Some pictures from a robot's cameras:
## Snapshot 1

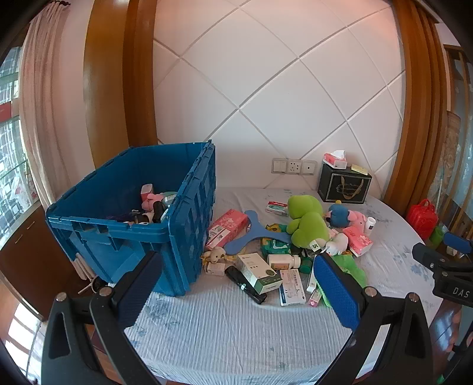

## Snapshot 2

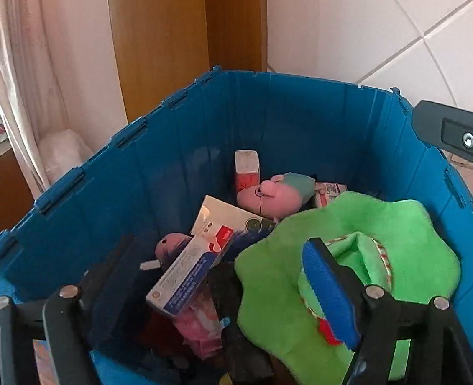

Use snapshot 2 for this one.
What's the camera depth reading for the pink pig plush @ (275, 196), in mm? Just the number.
494
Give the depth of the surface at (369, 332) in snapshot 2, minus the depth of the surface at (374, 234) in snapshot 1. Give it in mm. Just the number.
-596
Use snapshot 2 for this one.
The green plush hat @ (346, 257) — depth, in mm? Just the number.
240
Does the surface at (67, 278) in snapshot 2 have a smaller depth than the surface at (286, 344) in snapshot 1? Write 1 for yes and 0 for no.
1
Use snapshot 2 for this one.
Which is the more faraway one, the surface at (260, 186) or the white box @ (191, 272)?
surface at (260, 186)
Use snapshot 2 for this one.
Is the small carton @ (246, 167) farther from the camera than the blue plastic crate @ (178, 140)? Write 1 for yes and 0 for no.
1
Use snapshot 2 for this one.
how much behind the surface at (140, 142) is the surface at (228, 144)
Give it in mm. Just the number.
283
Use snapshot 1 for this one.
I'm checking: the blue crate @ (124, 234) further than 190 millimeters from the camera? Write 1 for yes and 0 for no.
1
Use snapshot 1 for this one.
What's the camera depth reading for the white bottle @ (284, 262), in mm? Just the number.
526
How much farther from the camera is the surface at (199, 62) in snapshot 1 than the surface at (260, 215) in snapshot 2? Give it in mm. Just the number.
199
